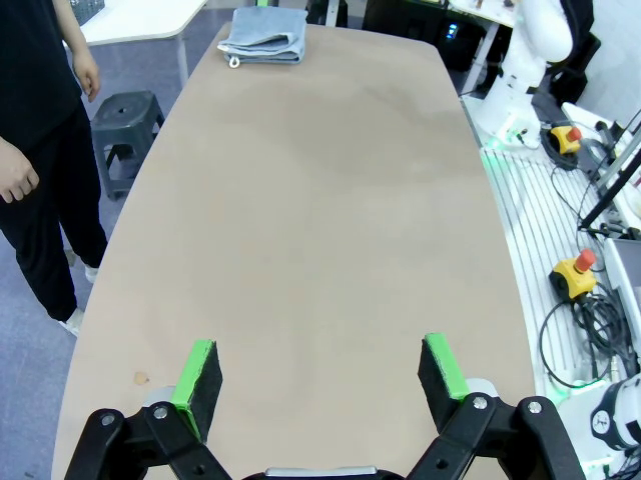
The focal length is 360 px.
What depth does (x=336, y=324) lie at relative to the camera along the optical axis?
43.0 cm

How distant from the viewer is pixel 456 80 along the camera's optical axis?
2.385m

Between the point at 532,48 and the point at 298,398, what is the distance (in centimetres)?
88.9

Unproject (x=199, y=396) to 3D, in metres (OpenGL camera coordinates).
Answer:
(-0.039, -0.048, -0.106)

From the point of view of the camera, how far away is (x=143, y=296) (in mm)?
420

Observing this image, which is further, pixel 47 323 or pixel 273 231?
pixel 47 323

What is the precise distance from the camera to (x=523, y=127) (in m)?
0.855

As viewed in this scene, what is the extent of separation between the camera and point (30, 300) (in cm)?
124.2

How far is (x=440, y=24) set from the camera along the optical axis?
169.4 centimetres

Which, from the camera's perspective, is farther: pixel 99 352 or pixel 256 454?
pixel 99 352

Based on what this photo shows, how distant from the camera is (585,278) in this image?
601mm

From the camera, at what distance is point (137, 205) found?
496mm

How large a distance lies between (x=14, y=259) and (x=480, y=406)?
1.983m

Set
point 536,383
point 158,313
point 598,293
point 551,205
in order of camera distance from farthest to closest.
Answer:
point 551,205 → point 598,293 → point 536,383 → point 158,313

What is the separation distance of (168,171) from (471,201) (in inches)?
19.54

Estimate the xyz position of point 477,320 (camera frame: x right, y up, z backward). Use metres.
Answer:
(0.213, -0.099, -0.451)

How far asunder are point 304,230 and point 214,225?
126 millimetres

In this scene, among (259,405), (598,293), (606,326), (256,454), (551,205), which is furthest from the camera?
(551,205)

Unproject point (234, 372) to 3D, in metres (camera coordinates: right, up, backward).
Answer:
(-0.095, -0.142, -0.385)

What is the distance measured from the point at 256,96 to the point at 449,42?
2.155 meters

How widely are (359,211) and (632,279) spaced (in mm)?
694

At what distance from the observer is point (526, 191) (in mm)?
810

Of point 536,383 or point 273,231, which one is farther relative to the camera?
point 536,383
